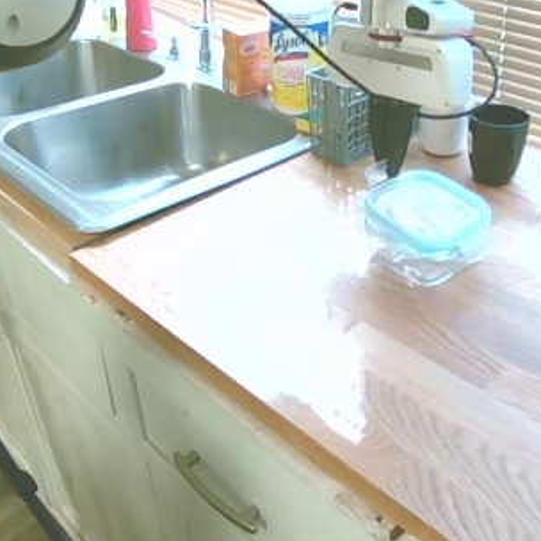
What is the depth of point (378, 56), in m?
0.786
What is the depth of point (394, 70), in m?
0.772
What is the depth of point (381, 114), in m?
0.814
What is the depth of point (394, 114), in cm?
79.8
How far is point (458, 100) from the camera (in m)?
0.729
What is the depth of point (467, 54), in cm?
72.3
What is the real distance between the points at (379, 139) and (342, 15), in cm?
15.7
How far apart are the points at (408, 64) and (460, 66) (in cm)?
6.2
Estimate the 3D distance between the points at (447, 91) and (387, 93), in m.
0.102
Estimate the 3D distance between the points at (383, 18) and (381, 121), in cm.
12.9
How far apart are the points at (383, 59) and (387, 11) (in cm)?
6.5
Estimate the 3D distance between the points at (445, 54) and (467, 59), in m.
0.032
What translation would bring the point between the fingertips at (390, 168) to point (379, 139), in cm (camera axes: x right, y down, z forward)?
-1.3, -3.3, -1.4
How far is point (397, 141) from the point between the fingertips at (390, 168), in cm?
4.3
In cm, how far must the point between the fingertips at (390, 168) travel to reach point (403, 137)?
4.5
